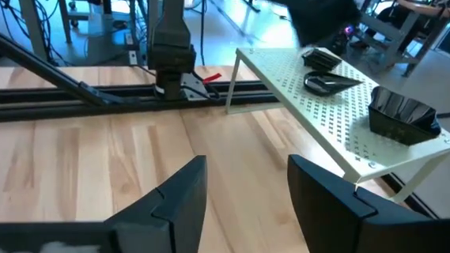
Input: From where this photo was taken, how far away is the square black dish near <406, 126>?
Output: 32.1 cm
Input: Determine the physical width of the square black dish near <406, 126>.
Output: 8.8 cm
